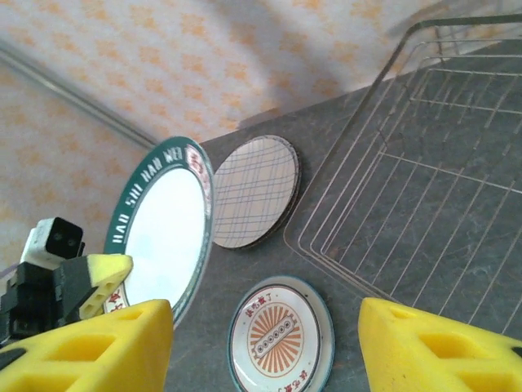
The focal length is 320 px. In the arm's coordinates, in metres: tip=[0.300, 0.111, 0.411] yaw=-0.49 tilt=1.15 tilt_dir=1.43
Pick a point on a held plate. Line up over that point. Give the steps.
Held plate: at (159, 228)
Going straight down, the gripper lands at: (478, 375)
Error right in the picture: about -0.179 m
Error up in the picture: about 0.113 m
Picture right, in the arm's axes = (cos(yaw), sin(yaw)) = (cos(-0.49), sin(-0.49)) = (0.882, -0.471)
Picture up, in the arm's axes = (-sin(yaw), cos(yaw)) = (0.471, 0.882)
Move = error right * picture right + error up * picture up = -0.179 * (0.882, -0.471) + 0.113 * (0.471, 0.882) = (-0.105, 0.184) m
New position = tip + move = (0.300, 0.111) + (-0.105, 0.184) = (0.195, 0.295) m
Distance to move = sqrt((-0.105)^2 + 0.184^2) = 0.212 m
Lined up before moving (within 0.02 m)? 0.212 >= 0.02, so no
